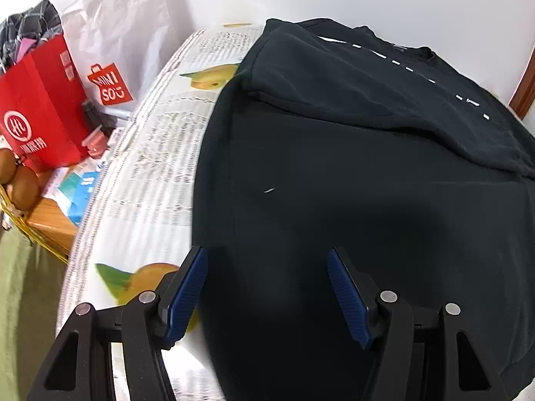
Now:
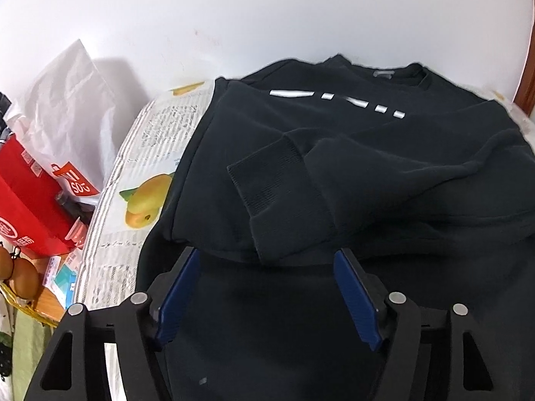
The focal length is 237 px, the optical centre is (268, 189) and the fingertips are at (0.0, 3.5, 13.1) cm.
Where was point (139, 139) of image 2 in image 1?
[196, 48]
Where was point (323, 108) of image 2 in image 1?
[355, 52]
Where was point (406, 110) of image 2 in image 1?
[414, 70]
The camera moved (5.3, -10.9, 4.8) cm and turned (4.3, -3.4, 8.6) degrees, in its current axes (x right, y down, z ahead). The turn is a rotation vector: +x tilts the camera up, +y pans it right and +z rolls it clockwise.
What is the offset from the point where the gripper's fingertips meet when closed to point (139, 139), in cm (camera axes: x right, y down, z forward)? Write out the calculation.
Same point in image 1: (196, 48)
Lens distortion: noticeable, but triangulation still works here
Without the rotation = (196, 48) rotated by (-4.3, 3.4, -8.6) degrees = (196, 84)
Disparity in x = 196 - 139 = 57 px
Pixels from centre = 196 - 268 = -72 px
Depth = (focal length * move right - pixels from centre * move ahead) / disparity = (237 * 5.3 - (-72) * 4.8) / 57 = (1256.1 - (-345.6)) / 57 = 1601.7 / 57 = 28.1 cm
Right of the camera ~ -17.4 cm
Down from the camera ~ -6.9 cm
Offset = (right, down, depth) - fingertips = (-17.4, -6.9, 28.1) - (0.0, 3.5, 13.1) = (-17.4, -10.4, 15.0) cm
Between the fingers? no
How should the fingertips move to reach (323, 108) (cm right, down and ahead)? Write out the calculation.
Same point in image 1: (355, 52)
Lens distortion: too large to triangulate
Depth by eye ~ 25.3 cm
Right of the camera ~ 6.3 cm
Down from the camera ~ -9.2 cm
Offset = (right, down, depth) - fingertips = (6.3, -9.2, 25.3) - (0.0, 3.5, 13.1) = (6.3, -12.7, 12.2) cm
Between the fingers? no
